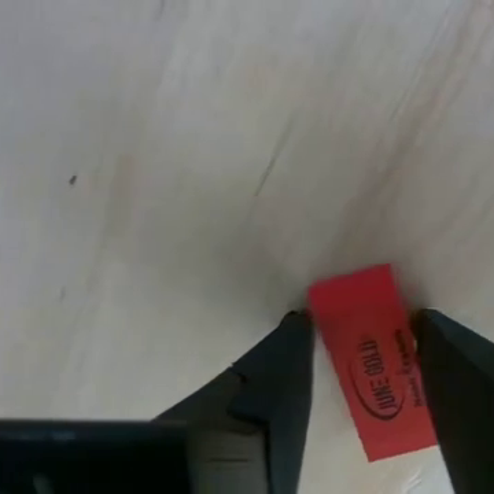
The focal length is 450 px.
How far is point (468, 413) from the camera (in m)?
0.073
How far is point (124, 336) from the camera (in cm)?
10.7
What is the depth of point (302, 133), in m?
0.093
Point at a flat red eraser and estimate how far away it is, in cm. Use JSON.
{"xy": [371, 360], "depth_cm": 10.2}
